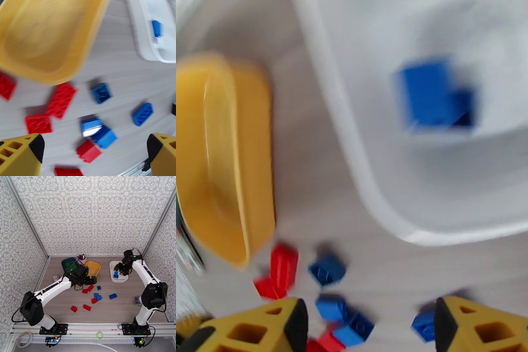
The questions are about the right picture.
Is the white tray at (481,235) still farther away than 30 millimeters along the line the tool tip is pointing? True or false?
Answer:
true
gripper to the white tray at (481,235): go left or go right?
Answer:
right
